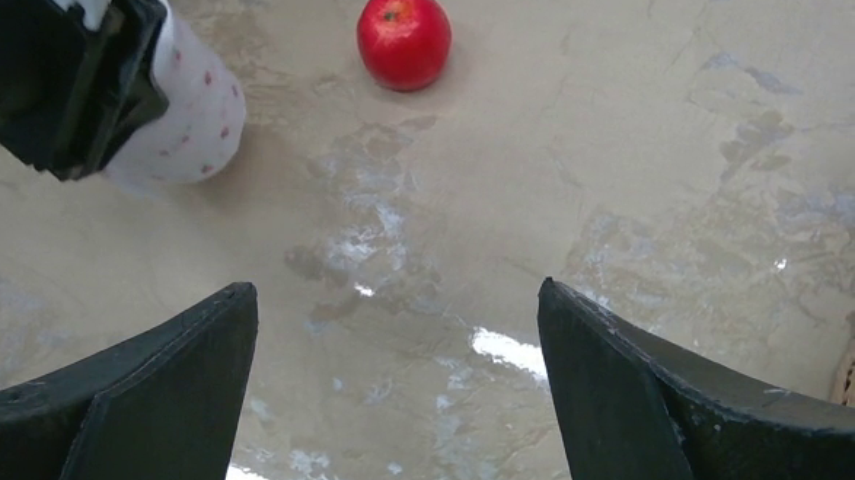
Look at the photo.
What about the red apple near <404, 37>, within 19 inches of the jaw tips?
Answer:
Yes
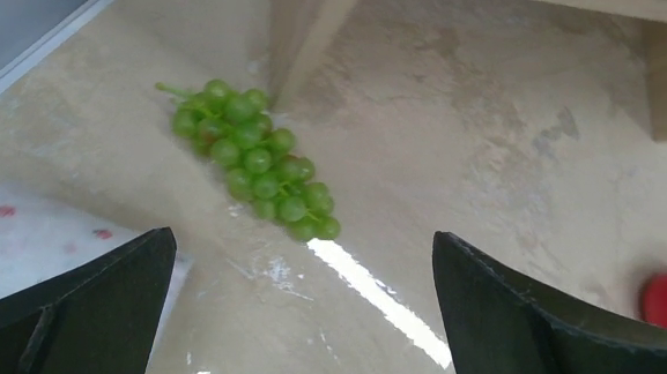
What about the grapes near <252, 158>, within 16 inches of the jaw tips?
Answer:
Yes
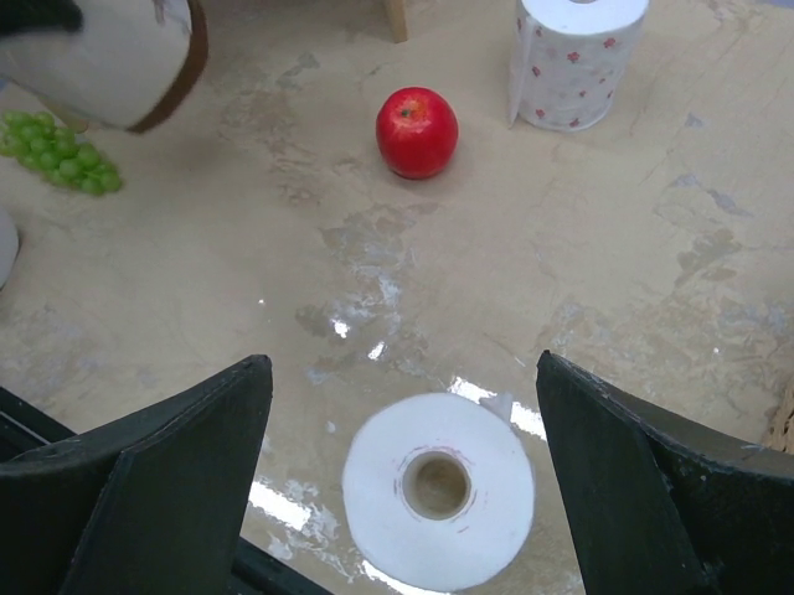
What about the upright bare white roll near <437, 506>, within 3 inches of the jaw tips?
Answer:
No
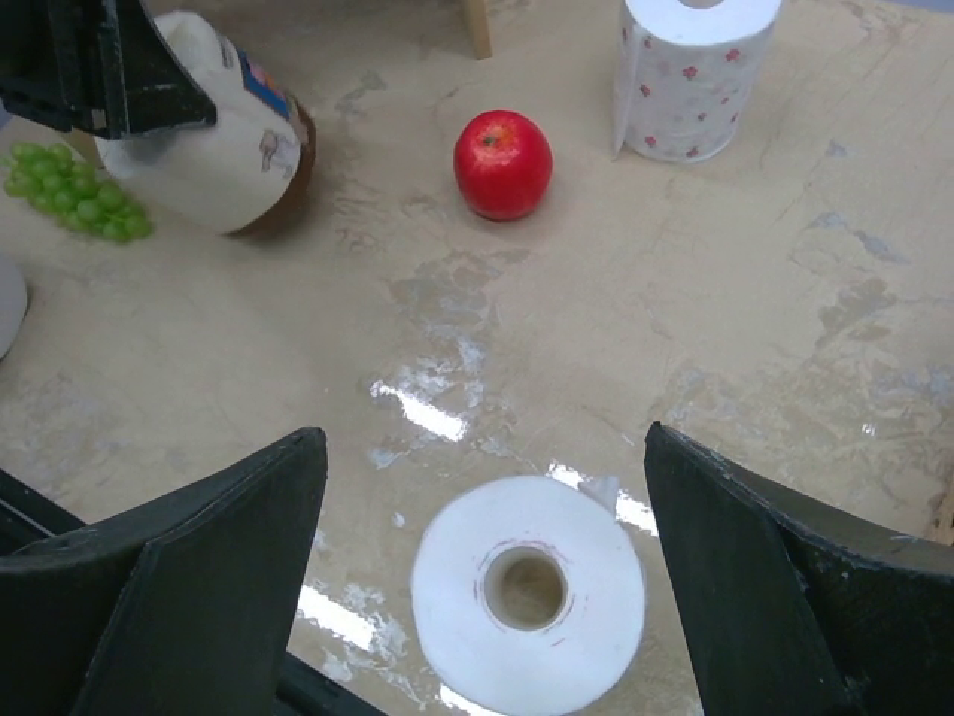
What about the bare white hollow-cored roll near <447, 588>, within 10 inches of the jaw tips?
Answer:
Yes
